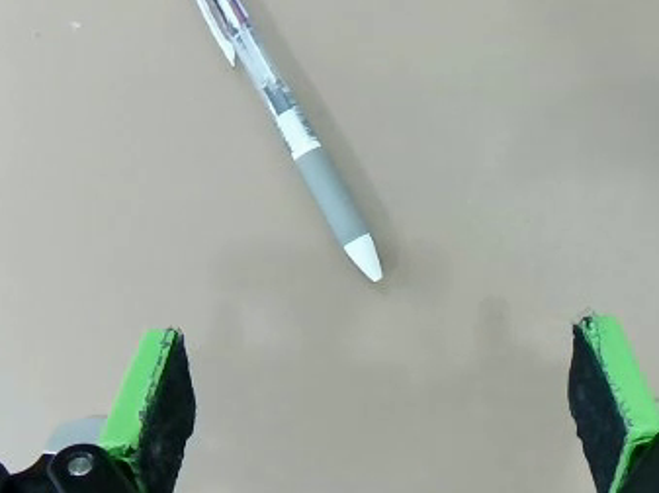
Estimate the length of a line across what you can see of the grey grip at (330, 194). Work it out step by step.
Actual size ≈ 3.3 cm
Edges: (309, 154), (354, 238)
Size in pixels = sqrt((354 - 309)^2 + (238 - 154)^2) = 95 px
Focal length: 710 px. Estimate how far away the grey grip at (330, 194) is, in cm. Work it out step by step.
Depth = focal length * actual size / size in pixels = 710 * 3.3 / 95 = 24.7 cm
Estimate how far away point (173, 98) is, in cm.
26.4
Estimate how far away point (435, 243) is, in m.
0.244
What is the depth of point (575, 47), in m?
0.245
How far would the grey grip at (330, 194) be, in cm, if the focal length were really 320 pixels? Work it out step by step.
Depth = focal length * actual size / size in pixels = 320 * 3.3 / 95 = 11.1 cm
